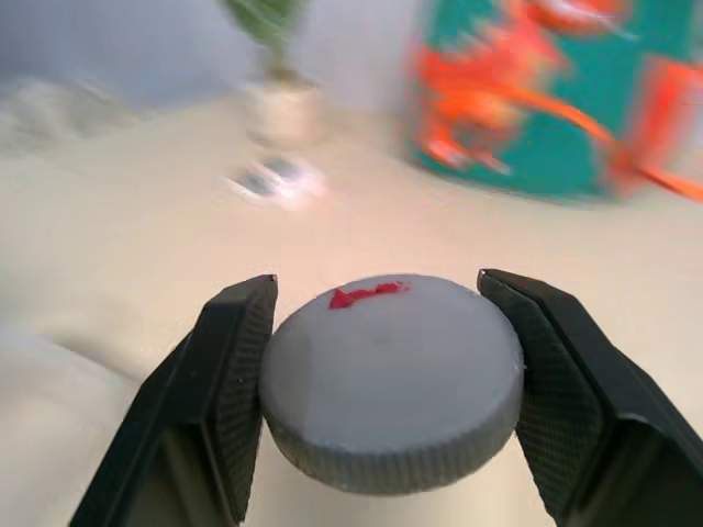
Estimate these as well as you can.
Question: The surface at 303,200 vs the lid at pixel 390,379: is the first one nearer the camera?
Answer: nope

